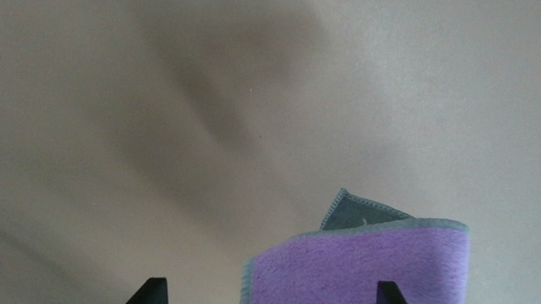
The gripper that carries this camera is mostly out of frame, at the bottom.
* **the towel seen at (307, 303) forward offset from fingertips along the gripper's axis:** 26 millimetres
* **finger alignment to the towel:** 17 millimetres to the right, 14 millimetres down
